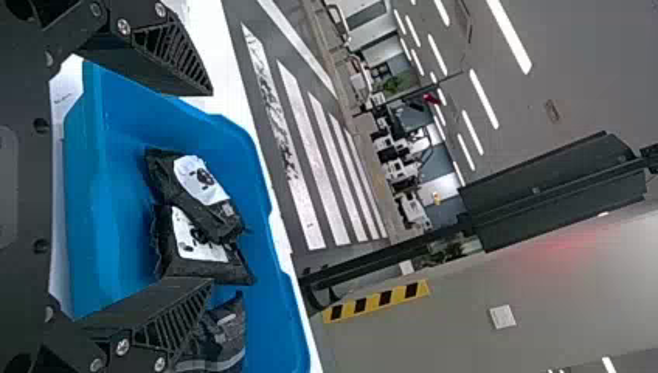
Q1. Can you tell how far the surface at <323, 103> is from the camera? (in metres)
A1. Its depth is about 5.628 m.

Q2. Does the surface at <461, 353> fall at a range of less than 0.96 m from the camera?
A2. No.

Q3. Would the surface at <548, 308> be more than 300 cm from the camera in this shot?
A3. No.

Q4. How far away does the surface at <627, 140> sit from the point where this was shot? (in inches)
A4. Its depth is about 111.2 in.

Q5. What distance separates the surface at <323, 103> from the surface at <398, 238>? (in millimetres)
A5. They're about 3286 mm apart.

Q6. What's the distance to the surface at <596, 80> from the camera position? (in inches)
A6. 115.0 in or so.

